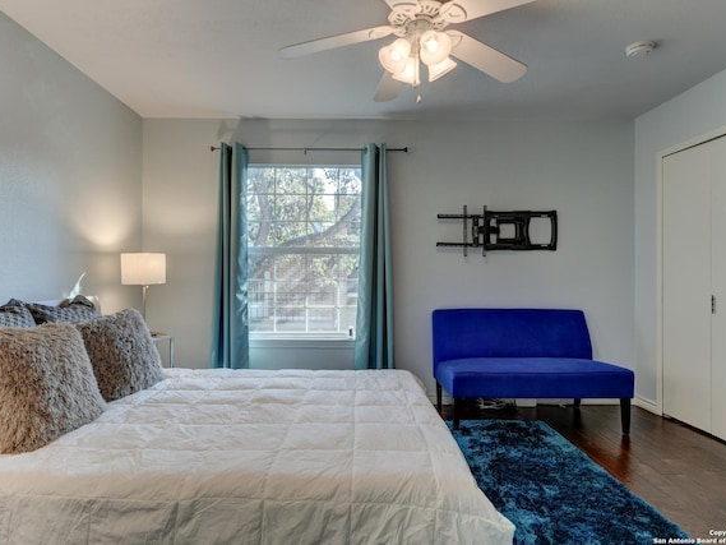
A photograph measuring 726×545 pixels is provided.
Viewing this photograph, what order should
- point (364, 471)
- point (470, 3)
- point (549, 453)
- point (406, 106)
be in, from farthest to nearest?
point (406, 106) > point (549, 453) > point (470, 3) > point (364, 471)

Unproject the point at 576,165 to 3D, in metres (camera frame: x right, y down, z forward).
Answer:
(1.89, -0.95, 3.68)

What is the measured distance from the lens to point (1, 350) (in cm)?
144

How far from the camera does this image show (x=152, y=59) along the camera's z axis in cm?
256

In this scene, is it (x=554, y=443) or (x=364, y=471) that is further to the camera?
(x=554, y=443)

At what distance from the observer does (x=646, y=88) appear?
3058mm

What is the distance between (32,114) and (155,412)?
6.23 ft

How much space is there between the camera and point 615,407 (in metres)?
3.56

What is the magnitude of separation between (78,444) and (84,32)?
2208 mm

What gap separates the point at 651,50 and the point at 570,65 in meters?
0.42

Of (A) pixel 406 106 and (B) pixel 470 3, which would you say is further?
(A) pixel 406 106

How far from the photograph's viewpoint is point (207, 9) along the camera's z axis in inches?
81.6

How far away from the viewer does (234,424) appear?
1.68 meters

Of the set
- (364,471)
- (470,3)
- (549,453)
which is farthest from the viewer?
(549,453)

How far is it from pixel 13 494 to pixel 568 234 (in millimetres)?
3916

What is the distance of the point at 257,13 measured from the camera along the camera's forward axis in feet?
6.90

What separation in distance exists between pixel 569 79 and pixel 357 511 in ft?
9.91

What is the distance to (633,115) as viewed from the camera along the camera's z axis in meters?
3.59

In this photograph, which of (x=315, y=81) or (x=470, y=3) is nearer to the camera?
(x=470, y=3)

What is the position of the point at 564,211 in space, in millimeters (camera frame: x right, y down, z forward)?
(1787, -544, 3677)

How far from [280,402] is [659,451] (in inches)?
97.9

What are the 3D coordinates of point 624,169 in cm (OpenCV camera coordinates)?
(232, -92, 369)

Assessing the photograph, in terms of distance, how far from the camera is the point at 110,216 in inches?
124
